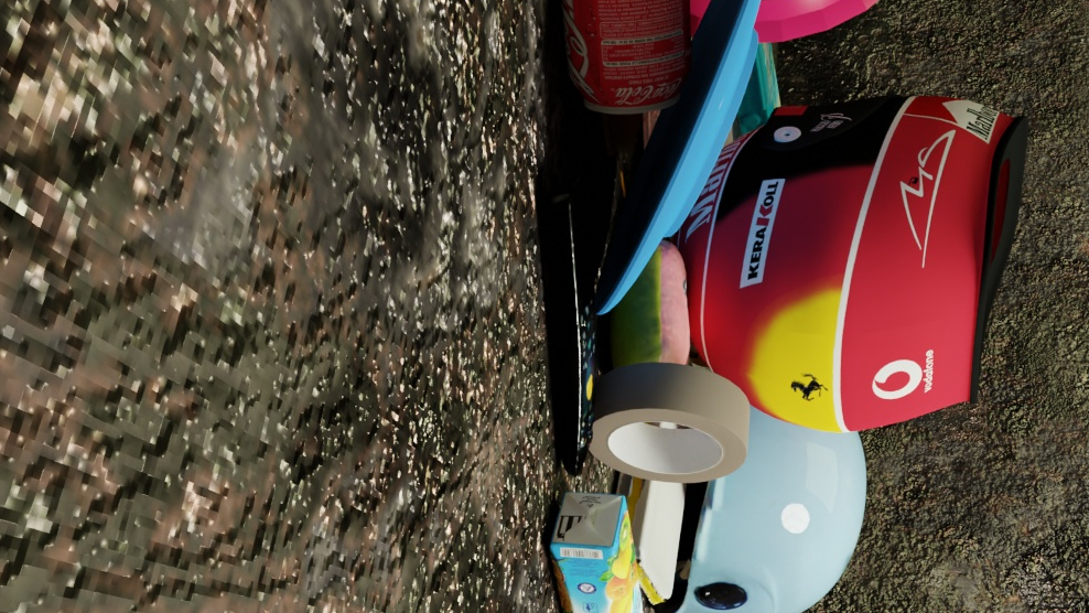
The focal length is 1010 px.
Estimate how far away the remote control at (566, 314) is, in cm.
50.8
